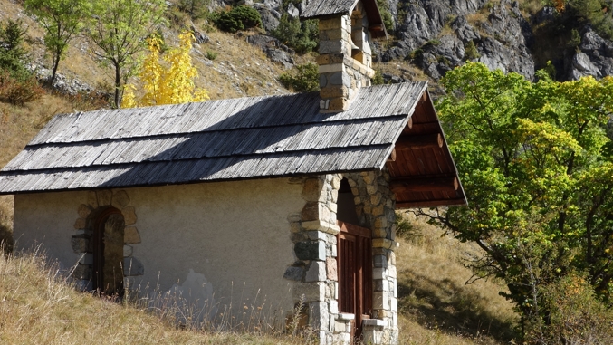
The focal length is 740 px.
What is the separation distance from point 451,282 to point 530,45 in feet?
117

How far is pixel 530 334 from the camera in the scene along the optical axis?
45.9ft

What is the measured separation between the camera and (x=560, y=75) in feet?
171

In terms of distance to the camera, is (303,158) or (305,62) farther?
(305,62)

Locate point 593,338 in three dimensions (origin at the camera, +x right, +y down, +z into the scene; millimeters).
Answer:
(5135, 2967, 13058)

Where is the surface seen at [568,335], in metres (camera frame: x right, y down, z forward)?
(4.81, 3.00, 13.44)

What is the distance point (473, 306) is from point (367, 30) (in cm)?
1118

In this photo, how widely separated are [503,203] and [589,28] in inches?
1591

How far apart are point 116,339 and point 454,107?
13970mm

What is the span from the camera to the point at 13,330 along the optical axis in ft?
25.7

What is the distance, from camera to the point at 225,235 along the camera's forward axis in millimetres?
11427

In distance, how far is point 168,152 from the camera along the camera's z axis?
12.2 m

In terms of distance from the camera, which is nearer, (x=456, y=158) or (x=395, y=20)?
(x=456, y=158)

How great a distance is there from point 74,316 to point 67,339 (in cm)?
135

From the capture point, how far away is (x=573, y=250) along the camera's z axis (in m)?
15.0

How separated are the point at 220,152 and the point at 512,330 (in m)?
12.2

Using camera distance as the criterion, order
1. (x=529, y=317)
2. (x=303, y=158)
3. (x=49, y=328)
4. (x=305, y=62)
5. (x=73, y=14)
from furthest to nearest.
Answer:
1. (x=305, y=62)
2. (x=73, y=14)
3. (x=529, y=317)
4. (x=303, y=158)
5. (x=49, y=328)

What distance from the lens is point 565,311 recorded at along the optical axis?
13.2m

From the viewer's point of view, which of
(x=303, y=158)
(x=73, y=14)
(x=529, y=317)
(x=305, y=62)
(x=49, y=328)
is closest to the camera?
(x=49, y=328)

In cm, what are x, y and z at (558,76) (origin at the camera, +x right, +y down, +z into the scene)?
(1806, -689, 5215)

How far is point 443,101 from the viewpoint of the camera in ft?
68.3

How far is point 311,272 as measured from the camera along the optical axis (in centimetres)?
1076

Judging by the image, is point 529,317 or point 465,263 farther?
point 465,263
